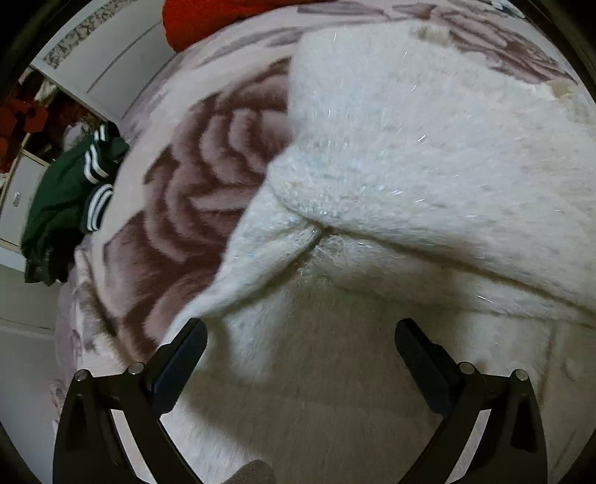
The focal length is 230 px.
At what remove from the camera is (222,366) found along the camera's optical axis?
0.14 metres

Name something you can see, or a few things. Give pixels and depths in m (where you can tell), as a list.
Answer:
- floral blanket (194, 178): 0.203 m
- fluffy white sweater (409, 167)

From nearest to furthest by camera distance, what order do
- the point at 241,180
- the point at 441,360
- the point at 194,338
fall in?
the point at 441,360, the point at 194,338, the point at 241,180

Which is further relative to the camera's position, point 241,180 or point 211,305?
point 241,180

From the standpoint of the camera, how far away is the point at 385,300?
12.1 centimetres

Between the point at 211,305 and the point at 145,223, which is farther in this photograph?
the point at 145,223

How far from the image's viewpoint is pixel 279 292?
13.9cm

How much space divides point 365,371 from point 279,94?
263 mm

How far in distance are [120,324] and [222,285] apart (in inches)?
6.25

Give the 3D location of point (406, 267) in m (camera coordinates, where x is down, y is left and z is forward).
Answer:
(0.008, -0.056, 0.110)

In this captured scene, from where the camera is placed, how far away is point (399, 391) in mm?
102

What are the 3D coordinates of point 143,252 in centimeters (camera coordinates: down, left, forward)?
(0.1, 16.4, 20.0)

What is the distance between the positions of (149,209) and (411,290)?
263mm

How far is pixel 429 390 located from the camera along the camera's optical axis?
0.223 ft

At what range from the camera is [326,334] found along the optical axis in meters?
0.13

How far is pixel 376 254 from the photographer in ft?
0.38

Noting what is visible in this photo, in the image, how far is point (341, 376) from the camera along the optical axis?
4.56 inches

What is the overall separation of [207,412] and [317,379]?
3.63 inches
